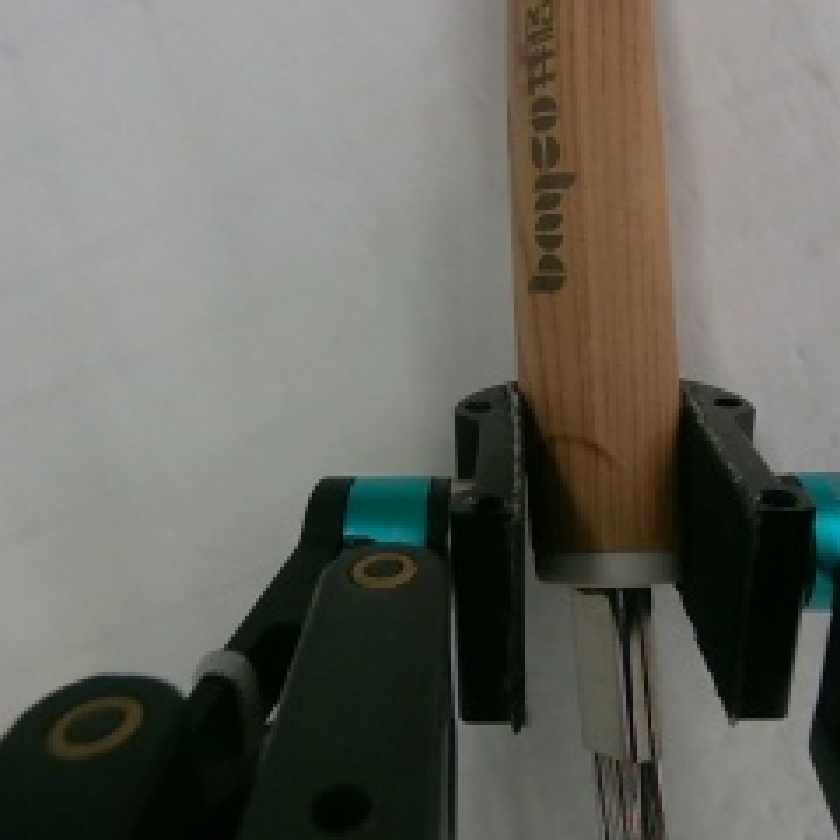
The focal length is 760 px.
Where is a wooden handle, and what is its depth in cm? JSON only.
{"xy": [596, 341], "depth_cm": 8.6}
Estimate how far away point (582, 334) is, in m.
0.09
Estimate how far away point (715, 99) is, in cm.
11.7
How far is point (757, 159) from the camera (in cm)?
11.6
